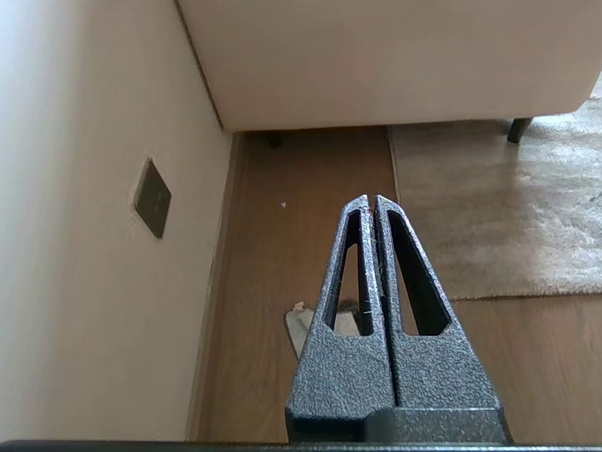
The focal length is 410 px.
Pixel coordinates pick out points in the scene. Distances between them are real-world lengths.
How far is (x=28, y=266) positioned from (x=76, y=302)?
7.5cm

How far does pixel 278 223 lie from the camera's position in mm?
999

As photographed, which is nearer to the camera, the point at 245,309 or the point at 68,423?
the point at 68,423

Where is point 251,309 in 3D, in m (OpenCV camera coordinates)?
(-0.104, 0.180, 0.881)

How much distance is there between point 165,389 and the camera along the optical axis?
628 mm

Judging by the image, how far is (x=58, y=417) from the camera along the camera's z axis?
0.40 metres

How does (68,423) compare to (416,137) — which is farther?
(416,137)

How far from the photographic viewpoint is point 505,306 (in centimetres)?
81.8

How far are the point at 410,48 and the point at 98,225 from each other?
0.64m

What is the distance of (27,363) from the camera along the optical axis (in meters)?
0.36

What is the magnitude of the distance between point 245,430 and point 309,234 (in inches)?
17.13

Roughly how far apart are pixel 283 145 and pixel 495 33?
59.2 cm

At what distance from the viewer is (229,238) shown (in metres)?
0.96

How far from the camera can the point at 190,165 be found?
30.28 inches

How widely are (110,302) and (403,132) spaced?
873mm

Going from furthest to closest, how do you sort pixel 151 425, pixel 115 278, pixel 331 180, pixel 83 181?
pixel 331 180
pixel 151 425
pixel 115 278
pixel 83 181

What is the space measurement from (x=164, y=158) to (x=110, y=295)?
24.9cm

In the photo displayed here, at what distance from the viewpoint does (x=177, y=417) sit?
2.202ft

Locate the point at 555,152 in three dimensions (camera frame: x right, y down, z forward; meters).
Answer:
(0.670, -0.193, 1.020)

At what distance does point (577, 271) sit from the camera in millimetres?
830

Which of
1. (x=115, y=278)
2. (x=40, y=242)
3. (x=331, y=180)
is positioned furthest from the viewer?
(x=331, y=180)

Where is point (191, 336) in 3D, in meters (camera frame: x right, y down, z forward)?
(-0.191, 0.196, 0.734)

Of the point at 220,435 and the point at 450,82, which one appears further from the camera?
the point at 450,82
